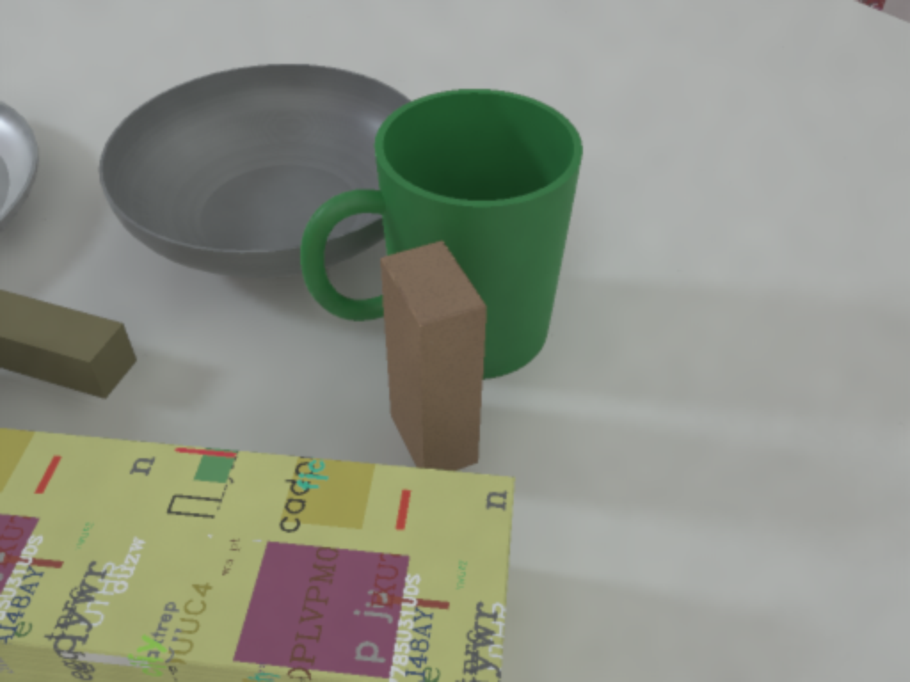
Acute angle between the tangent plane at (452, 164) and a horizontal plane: 87 degrees
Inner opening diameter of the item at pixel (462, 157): 7.7 cm
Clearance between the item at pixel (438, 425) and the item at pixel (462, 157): 0.9 cm
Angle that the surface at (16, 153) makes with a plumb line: 60 degrees
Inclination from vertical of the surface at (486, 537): 90 degrees
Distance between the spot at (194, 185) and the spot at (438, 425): 23.7 cm
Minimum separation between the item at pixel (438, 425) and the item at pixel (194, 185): 7.3 cm
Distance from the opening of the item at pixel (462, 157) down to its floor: 9.7 cm
